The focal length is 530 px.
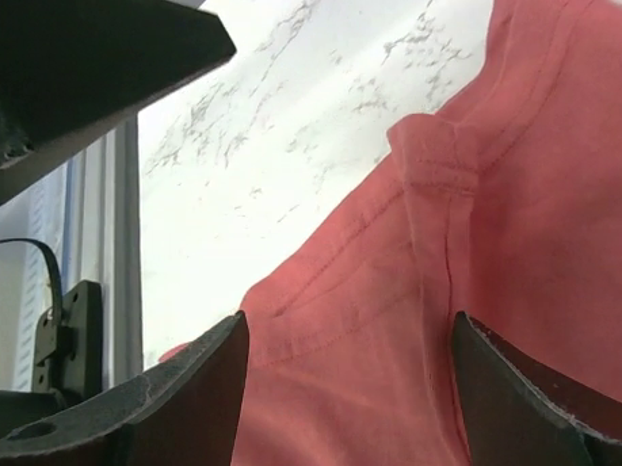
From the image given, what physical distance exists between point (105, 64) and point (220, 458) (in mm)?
98

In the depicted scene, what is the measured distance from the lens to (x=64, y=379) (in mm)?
329

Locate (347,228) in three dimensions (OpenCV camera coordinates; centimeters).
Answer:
(1.5, -0.2, 21.6)

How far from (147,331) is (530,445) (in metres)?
0.257

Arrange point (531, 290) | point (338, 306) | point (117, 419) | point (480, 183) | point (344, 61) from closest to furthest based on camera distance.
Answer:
point (117, 419) → point (531, 290) → point (480, 183) → point (338, 306) → point (344, 61)

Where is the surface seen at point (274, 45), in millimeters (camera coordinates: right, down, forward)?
(-20, -104, 301)

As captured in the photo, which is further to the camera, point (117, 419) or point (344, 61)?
point (344, 61)

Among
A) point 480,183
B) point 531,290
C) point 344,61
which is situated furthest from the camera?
point 344,61

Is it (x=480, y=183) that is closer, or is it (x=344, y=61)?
(x=480, y=183)

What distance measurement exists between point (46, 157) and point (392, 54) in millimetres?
153

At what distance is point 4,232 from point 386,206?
0.439 m

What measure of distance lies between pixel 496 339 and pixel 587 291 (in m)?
0.041

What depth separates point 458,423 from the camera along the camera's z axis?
0.152m

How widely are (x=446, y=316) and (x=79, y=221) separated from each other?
1.079 ft

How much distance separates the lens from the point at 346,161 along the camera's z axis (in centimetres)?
23.3

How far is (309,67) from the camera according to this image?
0.272 meters

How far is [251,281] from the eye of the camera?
0.830ft

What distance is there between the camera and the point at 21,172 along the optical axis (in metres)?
0.135

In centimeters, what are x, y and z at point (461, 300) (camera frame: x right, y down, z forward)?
(4.6, 2.1, 15.8)

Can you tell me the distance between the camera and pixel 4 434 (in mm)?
277

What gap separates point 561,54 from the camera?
156mm

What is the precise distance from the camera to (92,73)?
0.134 meters

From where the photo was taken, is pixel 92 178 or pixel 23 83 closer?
pixel 23 83
